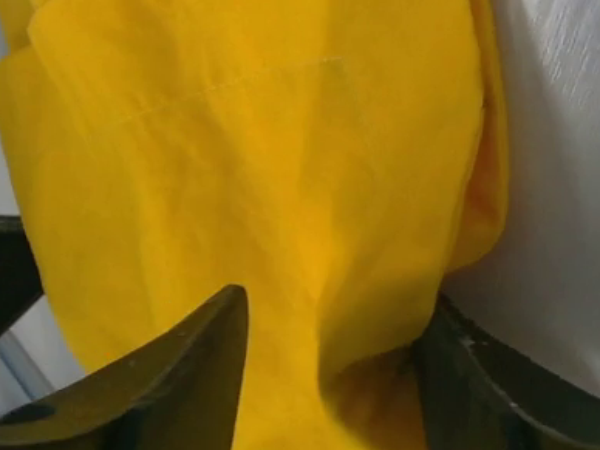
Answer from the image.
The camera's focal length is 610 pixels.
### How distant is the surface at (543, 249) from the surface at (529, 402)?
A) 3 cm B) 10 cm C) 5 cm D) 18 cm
C)

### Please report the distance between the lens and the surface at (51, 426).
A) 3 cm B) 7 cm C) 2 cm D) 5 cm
B)

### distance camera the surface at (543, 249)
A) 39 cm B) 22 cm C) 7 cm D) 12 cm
D)

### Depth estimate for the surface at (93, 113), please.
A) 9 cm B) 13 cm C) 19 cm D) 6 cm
C)

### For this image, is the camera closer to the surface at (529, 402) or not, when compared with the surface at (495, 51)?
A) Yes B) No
A)

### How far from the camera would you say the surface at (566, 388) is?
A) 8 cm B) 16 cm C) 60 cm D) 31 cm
A)

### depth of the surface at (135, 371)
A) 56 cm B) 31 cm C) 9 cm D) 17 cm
C)

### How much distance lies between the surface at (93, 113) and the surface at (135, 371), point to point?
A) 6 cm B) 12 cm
B)

